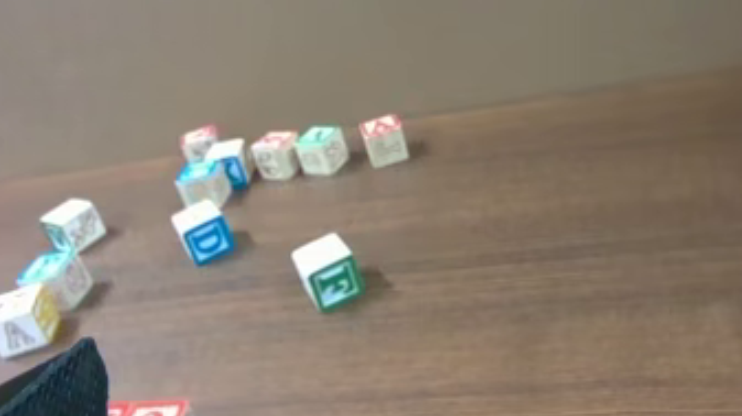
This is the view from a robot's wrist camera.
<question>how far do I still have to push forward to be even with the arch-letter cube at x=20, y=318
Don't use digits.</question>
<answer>Two hundred seventy-four millimetres.</answer>
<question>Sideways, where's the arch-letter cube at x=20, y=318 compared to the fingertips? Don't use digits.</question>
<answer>Two hundred sixty-seven millimetres left.</answer>
